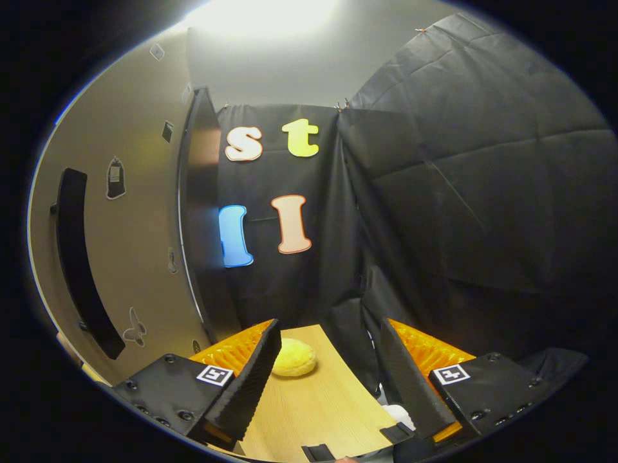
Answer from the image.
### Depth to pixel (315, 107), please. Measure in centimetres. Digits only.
102.5

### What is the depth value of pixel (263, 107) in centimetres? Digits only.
94.1

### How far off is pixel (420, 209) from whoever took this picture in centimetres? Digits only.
54.0

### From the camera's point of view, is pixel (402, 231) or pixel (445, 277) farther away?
pixel (402, 231)

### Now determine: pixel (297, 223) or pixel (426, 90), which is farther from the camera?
pixel (297, 223)

